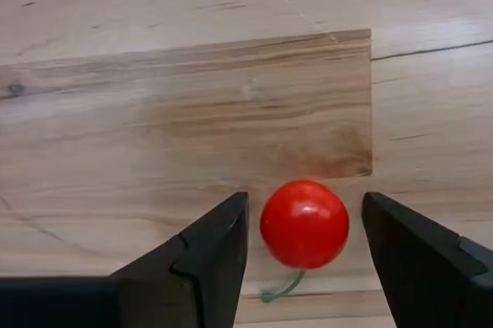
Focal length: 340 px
1. How much should the hand move in the plane perpendicular to the gripper's axis to point right at the green stalk seen at 287,290, in m? Round it. Format: JSON Count left and down as positive.
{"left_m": 0.01, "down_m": 0.03}
2. Compute the depth of the green stalk seen at 287,290 in camera coordinates. (in m) Round it. Format: JSON
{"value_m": 0.12}
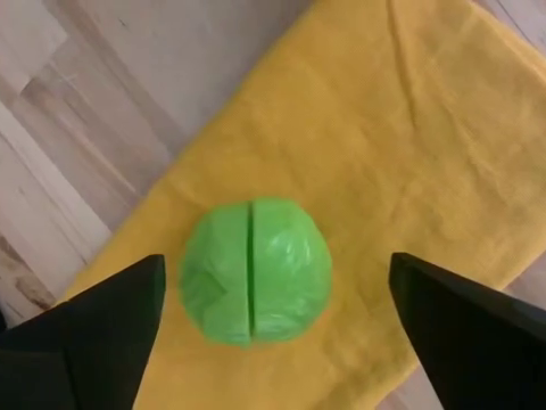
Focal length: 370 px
3. How much should the hand move in the plane perpendicular to the gripper's axis to point right at the yellow cloth seen at 422,148, in m? Round it. Format: JSON Count left and down as positive.
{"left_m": -0.05, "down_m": -0.03}
4. Compute the depth of the yellow cloth seen at 422,148 in camera coordinates. (in m) Round it. Format: JSON
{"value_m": 0.13}
